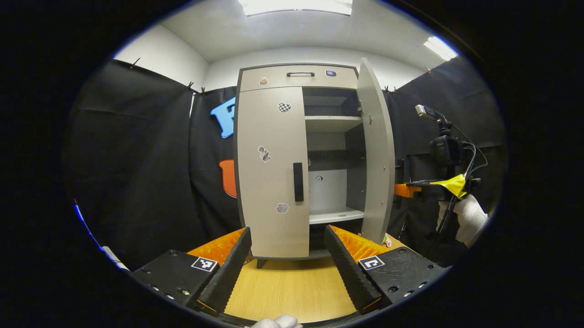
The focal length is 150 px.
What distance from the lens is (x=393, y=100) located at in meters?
0.911

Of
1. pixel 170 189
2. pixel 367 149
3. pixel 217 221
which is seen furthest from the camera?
pixel 217 221

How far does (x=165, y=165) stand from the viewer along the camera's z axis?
0.662m

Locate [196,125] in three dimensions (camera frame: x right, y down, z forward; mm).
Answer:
(-699, -351, 886)

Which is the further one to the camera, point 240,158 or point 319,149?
point 319,149

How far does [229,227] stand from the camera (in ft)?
3.071

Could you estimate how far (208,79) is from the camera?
1133 mm

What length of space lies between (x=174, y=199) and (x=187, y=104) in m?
0.775

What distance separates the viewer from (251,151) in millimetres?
485

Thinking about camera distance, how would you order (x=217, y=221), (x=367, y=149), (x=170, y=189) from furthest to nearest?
(x=217, y=221)
(x=170, y=189)
(x=367, y=149)

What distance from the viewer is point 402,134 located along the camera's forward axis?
91.5 cm

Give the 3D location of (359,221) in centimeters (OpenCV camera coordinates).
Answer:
(29.9, 27.2, 54.4)

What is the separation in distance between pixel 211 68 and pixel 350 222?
2054 millimetres

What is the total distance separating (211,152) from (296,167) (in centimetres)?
75.1

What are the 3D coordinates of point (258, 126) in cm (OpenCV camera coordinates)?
(-11.2, -15.7, 48.3)

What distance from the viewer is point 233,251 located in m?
0.088

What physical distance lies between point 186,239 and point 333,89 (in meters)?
1.300

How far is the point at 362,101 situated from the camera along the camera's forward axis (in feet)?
1.448

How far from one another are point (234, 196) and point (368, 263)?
0.978m

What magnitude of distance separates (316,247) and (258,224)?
29.1cm

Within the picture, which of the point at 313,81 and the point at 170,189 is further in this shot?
the point at 170,189

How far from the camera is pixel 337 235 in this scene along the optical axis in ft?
0.384

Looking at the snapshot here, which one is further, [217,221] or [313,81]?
[217,221]
